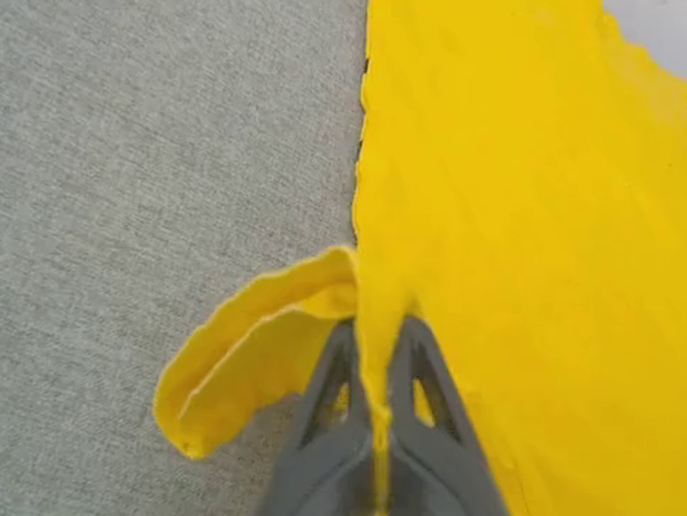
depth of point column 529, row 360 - 25.3 centimetres
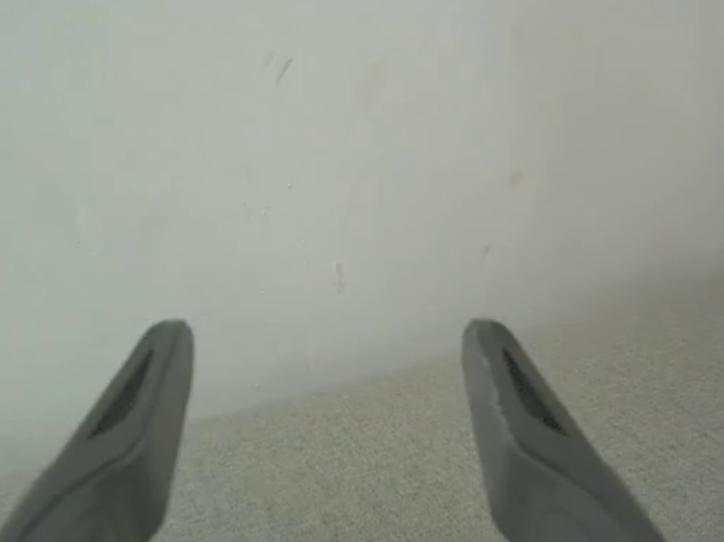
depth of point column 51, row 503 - 7.2 centimetres
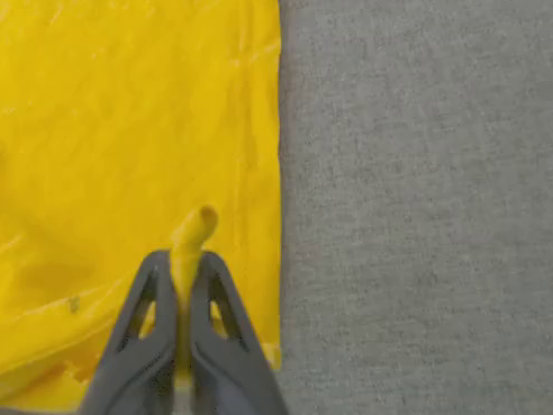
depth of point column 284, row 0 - 23.2 centimetres
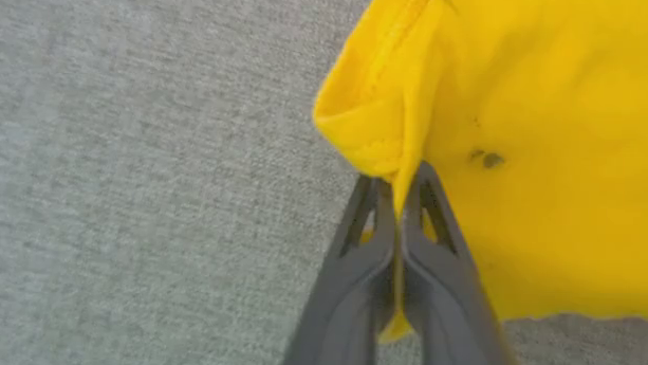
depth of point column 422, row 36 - 10.3 centimetres
